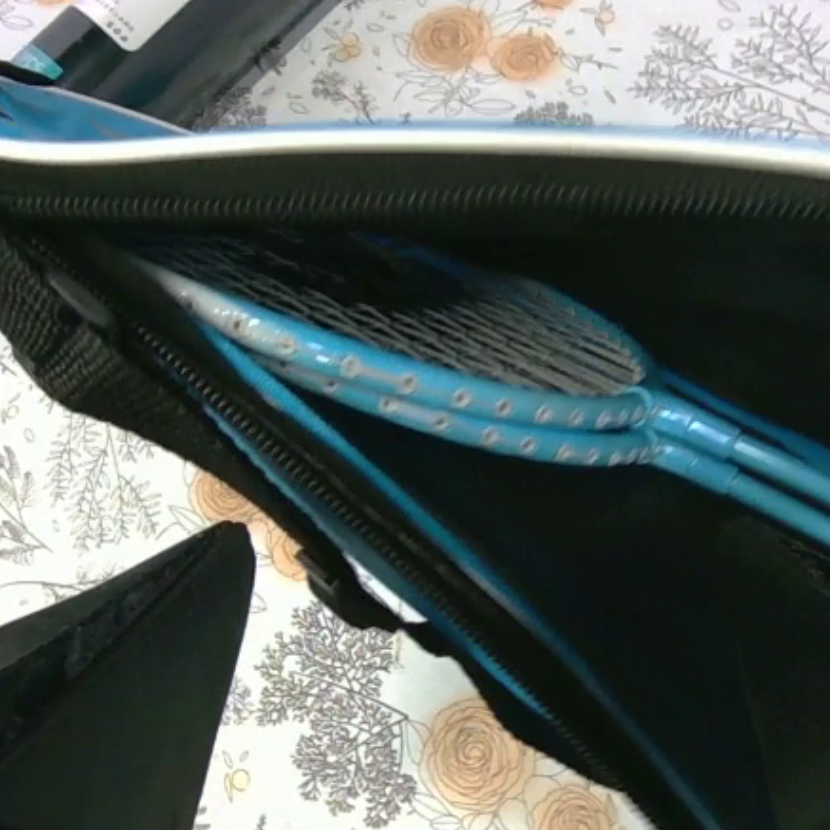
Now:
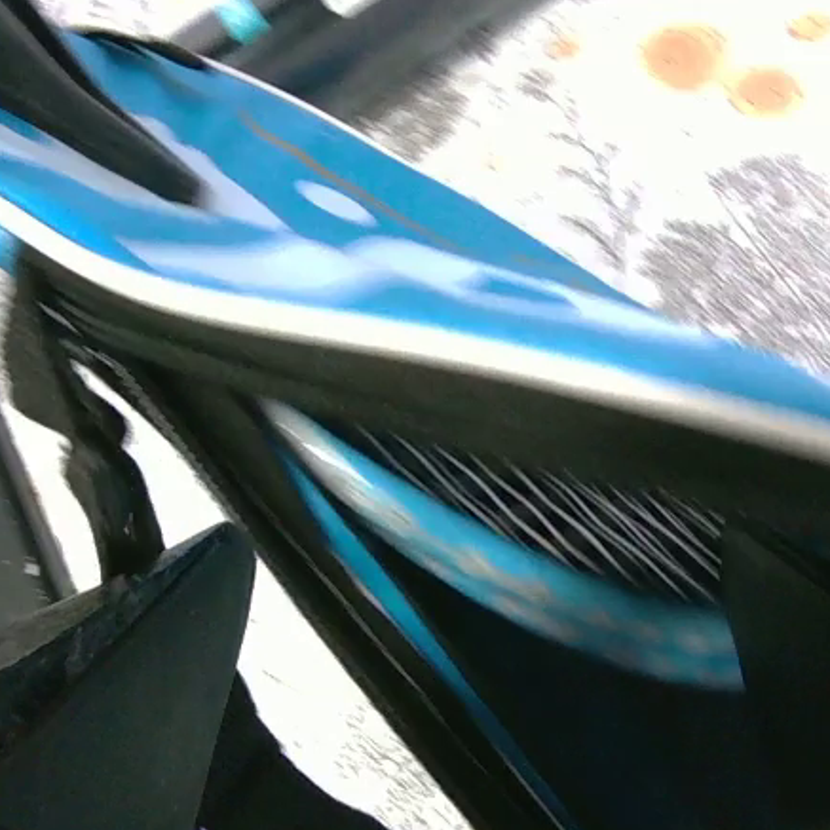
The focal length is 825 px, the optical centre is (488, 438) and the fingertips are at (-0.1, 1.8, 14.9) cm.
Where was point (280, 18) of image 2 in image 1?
[73, 62]
